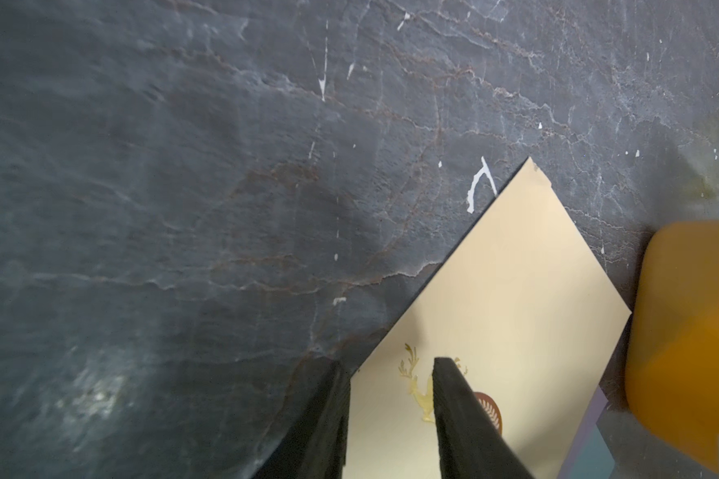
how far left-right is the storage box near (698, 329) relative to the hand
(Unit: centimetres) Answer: 16.8 cm right to line up with the storage box near (698, 329).
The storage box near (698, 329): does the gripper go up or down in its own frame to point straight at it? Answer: In the end effector's frame, pointing straight at the storage box near (698, 329) requires the gripper to move down.
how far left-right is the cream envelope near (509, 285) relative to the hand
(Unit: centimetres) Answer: 5.8 cm right to line up with the cream envelope near (509, 285).
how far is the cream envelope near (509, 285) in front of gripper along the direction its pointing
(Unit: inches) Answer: Looks like 1.8 in.
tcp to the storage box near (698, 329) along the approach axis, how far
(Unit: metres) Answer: It's 0.046 m.
